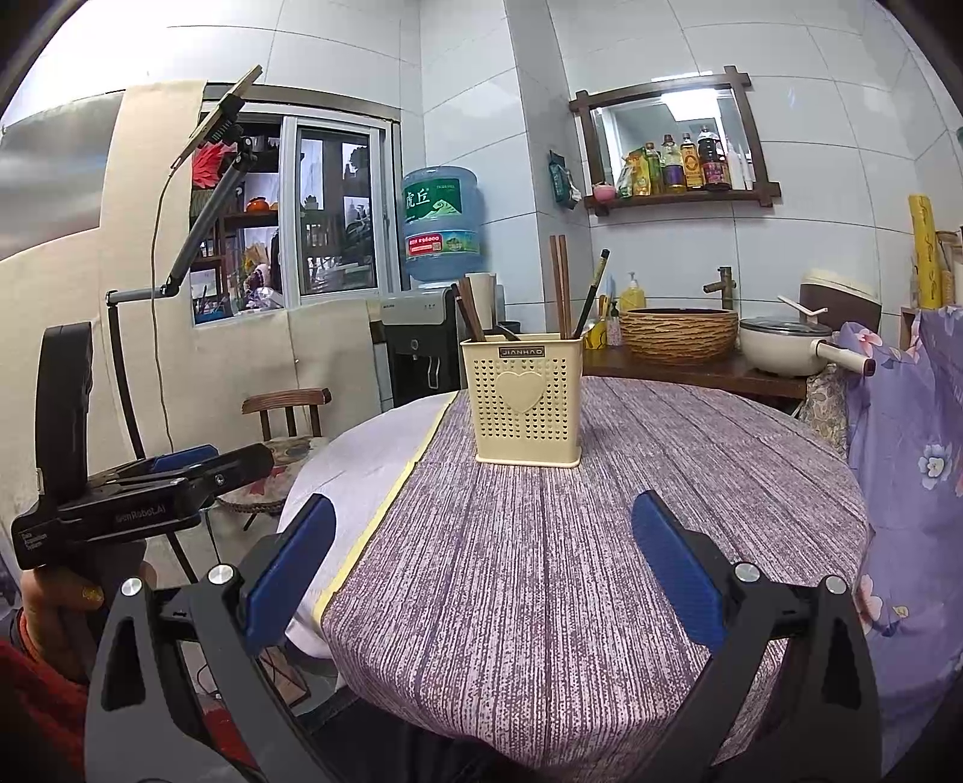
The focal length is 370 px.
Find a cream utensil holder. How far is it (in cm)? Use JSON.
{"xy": [526, 384], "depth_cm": 41.7}
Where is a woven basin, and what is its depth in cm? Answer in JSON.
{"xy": [667, 335], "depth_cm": 87.4}
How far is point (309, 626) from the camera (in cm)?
21.6
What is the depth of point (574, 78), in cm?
114.6
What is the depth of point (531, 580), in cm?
25.1
